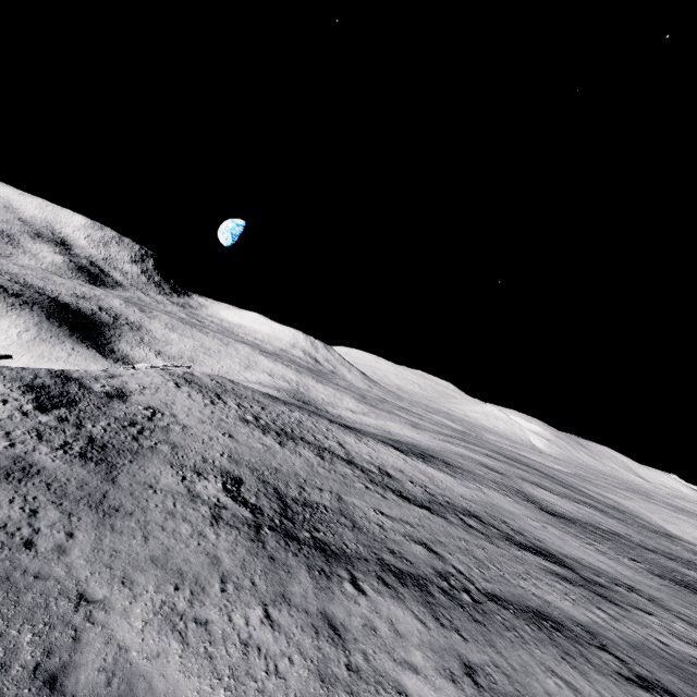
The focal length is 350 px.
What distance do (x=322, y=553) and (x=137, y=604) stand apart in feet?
24.1

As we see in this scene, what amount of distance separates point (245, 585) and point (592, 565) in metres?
29.2

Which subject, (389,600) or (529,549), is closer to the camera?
(389,600)

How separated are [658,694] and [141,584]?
1808 cm

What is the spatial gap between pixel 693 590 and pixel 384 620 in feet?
118

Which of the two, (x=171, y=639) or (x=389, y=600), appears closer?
(x=171, y=639)

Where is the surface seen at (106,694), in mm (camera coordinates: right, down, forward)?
(-4601, 6565, 6617)

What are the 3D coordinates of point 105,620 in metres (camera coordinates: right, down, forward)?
(-5.69, 6.35, 8.14)

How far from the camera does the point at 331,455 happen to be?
32.0 metres

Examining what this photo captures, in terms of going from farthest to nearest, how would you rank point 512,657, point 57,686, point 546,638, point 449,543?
point 449,543 > point 546,638 > point 512,657 > point 57,686

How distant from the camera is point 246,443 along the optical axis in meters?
26.4

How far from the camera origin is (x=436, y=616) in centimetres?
1269

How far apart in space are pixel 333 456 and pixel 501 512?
17.9 metres

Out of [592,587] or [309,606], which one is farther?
[592,587]

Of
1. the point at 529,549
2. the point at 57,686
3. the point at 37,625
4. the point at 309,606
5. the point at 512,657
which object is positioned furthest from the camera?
the point at 529,549

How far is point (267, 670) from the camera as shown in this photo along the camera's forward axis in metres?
8.23

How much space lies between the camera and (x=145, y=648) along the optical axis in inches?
306

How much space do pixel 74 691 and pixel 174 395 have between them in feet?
91.1

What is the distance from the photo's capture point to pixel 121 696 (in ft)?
21.9

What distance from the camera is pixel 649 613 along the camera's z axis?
2059 cm

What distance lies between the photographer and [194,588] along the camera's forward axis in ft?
32.8

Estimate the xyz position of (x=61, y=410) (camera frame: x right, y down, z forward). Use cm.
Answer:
(-1644, 353, 1997)

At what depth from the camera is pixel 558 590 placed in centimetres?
1925
